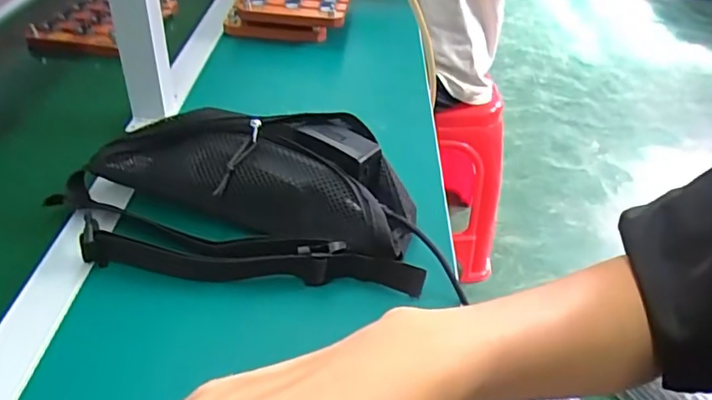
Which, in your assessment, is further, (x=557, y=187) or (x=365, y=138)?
(x=557, y=187)

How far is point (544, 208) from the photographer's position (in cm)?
158.2

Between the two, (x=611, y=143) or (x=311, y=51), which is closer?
(x=311, y=51)

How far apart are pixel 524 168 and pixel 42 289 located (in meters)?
1.500

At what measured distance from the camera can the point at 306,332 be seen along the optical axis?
0.442 m

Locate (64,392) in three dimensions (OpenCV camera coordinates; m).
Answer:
(-0.218, 0.144, 0.419)

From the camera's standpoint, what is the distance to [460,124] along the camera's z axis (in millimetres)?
1162

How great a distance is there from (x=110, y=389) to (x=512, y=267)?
1155 mm

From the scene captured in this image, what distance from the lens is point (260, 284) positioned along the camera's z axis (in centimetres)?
44.5

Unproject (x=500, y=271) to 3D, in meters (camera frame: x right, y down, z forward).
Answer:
(0.365, 0.181, 1.413)

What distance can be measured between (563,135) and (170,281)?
168.5 centimetres

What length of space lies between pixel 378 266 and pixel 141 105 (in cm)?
33.2

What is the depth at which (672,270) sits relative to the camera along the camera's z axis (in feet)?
0.977

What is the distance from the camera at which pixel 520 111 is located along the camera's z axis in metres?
1.962

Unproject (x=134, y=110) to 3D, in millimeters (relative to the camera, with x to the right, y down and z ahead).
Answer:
(-242, -98, 611)

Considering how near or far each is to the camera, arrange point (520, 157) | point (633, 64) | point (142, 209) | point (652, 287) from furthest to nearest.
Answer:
point (633, 64), point (520, 157), point (142, 209), point (652, 287)

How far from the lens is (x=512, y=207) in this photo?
5.145 feet

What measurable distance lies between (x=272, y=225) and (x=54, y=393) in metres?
0.208

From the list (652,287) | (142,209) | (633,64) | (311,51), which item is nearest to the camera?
(652,287)

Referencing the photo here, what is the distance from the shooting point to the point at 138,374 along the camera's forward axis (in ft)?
1.414

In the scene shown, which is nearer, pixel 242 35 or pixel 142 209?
pixel 142 209

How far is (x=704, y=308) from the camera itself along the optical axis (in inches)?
10.71

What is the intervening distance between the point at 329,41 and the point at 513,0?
1.991 metres
